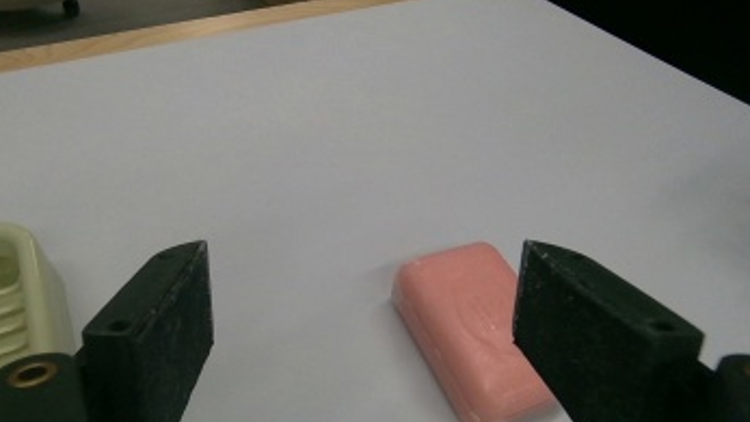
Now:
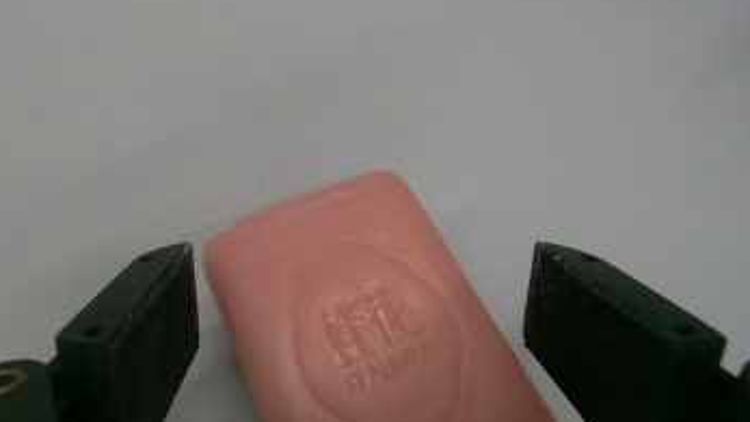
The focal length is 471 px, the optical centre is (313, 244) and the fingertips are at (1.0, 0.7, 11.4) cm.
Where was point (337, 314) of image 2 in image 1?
[474, 299]
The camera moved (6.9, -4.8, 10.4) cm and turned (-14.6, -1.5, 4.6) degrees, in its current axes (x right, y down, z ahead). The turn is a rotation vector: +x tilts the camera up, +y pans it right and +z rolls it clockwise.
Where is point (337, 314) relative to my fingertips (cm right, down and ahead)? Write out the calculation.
In image 1: (474, 299)
Lens distortion: small
Without the rotation = (474, 299) rotated by (14.6, 1.5, -4.6) degrees = (488, 164)
Shift in x = 488 - 337 = 151 px
Pixels from centre = 488 - 313 = 175 px
Depth = (focal length * move right - pixels from centre * move ahead) / shift = (471 * 6.9 - 175 * 10.4) / 151 = (3249.9 - 1820) / 151 = 1429.9 / 151 = 9.5 cm
Right of the camera = (x - centre x) * depth / focal length = (337 - 313) * 9.5 / 471 = 0.5 cm
Down from the camera = (y - centre y) * depth / focal length = (314 - 244) * 9.5 / 471 = 1.4 cm
Offset = (right, down, depth) - fingertips = (0.5, 1.4, 9.5) - (1.0, 0.7, 11.4) = (-0.5, 0.7, -1.9) cm
Between the fingers? yes
